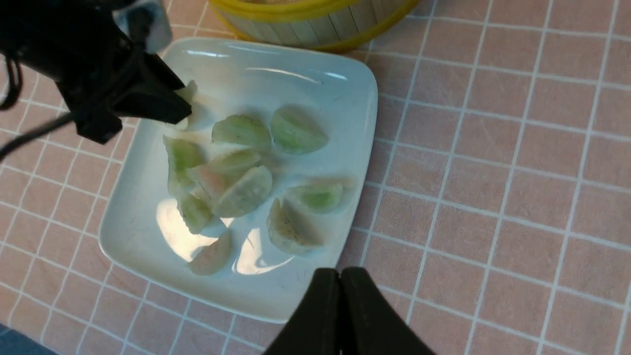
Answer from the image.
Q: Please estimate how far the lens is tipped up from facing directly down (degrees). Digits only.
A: 22
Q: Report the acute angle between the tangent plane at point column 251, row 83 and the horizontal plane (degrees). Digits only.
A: 4
